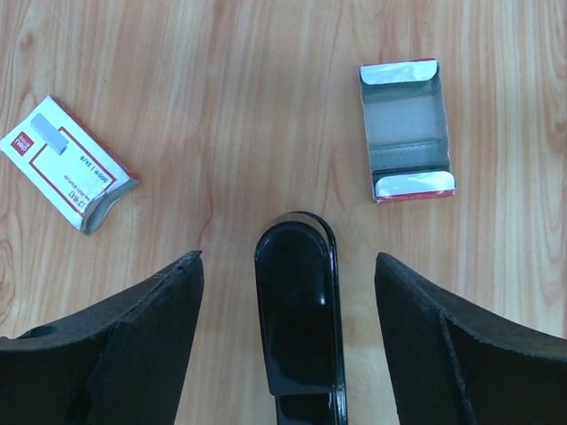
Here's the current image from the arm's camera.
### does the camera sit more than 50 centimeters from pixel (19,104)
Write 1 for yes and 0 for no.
0

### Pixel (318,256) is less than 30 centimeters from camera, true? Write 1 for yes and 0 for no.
1

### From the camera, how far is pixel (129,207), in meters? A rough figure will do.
0.21 meters

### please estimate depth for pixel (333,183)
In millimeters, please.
197 millimeters

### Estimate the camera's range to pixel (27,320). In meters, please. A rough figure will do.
0.21 meters

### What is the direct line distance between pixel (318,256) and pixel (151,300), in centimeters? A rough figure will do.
6 centimeters

